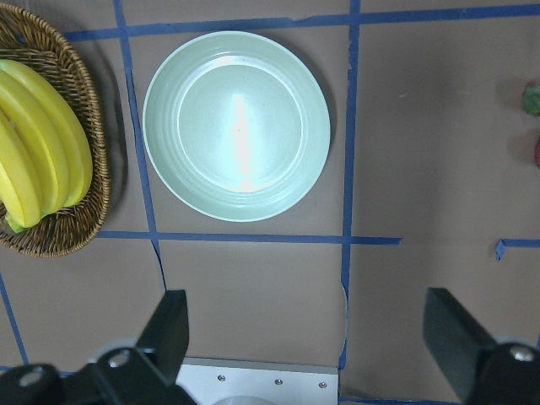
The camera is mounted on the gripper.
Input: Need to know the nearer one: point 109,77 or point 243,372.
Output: Point 109,77 is closer.
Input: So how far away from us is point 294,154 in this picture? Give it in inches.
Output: 16.8 inches.
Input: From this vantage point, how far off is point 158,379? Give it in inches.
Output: Approximately 3.4 inches.
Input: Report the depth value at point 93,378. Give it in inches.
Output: Around 3.7 inches.
